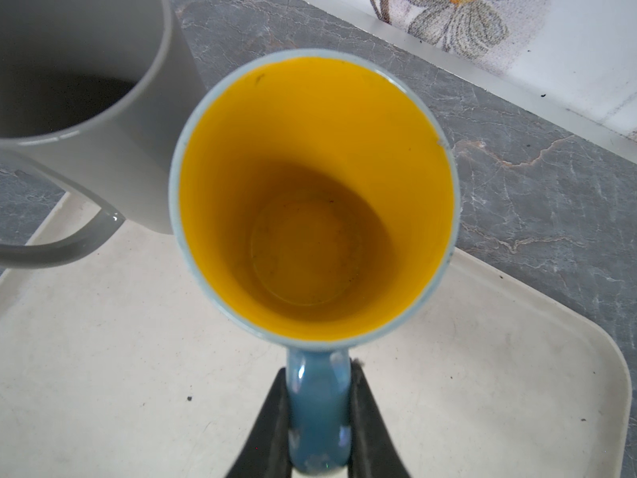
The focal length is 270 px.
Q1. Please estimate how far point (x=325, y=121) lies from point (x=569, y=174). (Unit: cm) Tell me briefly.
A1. I get 23.9cm.

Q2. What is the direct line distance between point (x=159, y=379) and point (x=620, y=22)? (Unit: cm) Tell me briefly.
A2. Estimated: 39.9cm.

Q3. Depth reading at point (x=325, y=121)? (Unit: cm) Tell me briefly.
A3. Somewhere near 10.0cm.

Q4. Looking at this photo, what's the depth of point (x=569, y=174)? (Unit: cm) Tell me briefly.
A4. Depth: 22.1cm.

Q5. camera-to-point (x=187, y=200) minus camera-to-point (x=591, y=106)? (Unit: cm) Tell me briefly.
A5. That's about -17.0cm.

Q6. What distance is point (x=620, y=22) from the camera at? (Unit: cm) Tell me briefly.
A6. 19.5cm from the camera.

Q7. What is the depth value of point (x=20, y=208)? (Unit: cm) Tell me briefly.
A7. Looks like 18.4cm.

